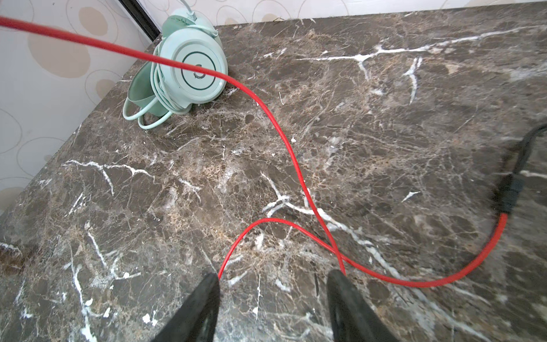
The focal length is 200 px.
Along the viewing direction, how far away is pixel (201, 88)? Give it in centimeters. Number only. 31
Measure how far pixel (212, 112) and pixel (201, 88) are from each other. Give it in centimeters. Number only. 4
Is pixel (348, 174) nearer the camera than pixel (98, 201) is? Yes.
Pixel (306, 166) is less than 47 centimetres from camera, true? Yes.
Order pixel (212, 112) and pixel (245, 174) by distance to the camera: which is closest? pixel (245, 174)
From where this photo was taken, how far away is pixel (426, 163)? Give it in centimeters. Number only. 19
In the actual world, pixel (348, 174) is how far from pixel (98, 201)? Give it in centimeters. Number only. 40
